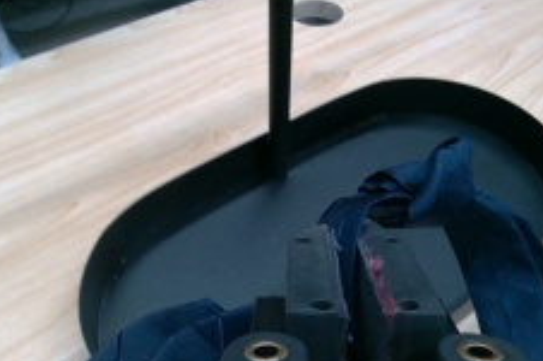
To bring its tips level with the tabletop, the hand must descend 144 mm.
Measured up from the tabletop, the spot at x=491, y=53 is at 0 mm.
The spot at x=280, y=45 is 98 mm above the tabletop.
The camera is 237 mm above the tabletop.
